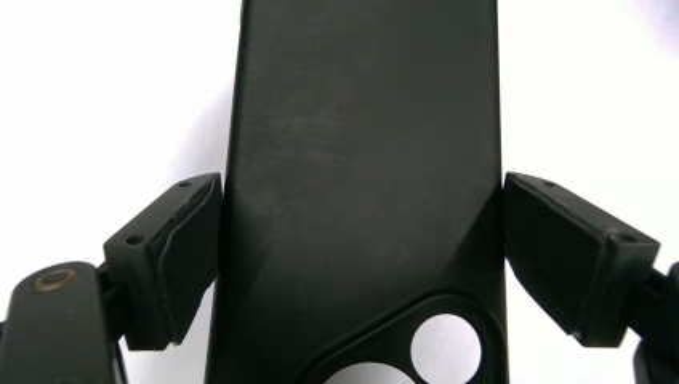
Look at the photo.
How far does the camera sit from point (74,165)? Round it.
The camera sees point (74,165) at a depth of 0.17 metres.

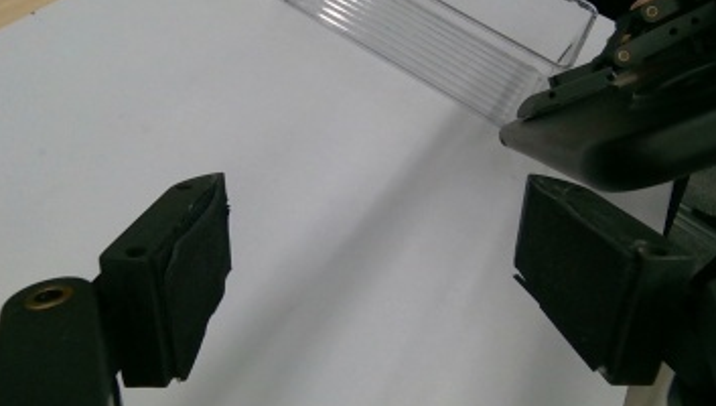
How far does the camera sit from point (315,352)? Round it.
The camera sees point (315,352) at a depth of 0.25 metres.

